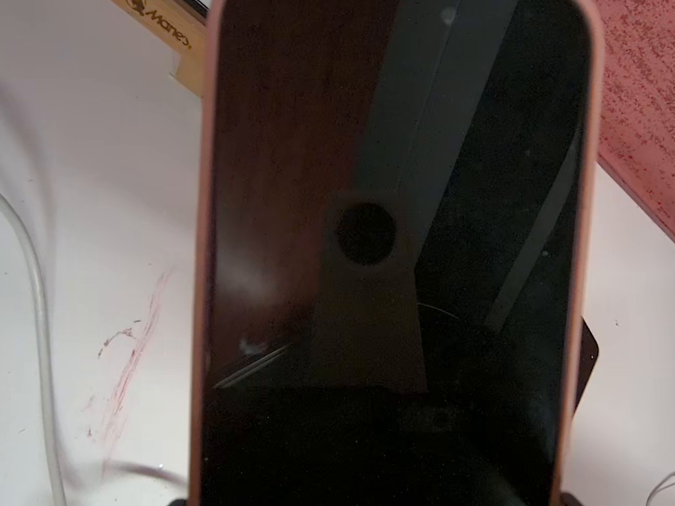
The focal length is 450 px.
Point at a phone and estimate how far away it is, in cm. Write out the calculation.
Pixel: (404, 99)
Edges: (195, 304), (582, 325)
Apparent size = sqrt((582 - 195)^2 + (325 - 304)^2) = 388 px
True size: about 7.2 cm
Distance = focal length * true size / apparent size = 450 * 7.2 / 388 = 8.4 cm
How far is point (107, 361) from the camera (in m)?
0.248
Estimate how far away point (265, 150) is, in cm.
8.1
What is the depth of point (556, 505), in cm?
8.8
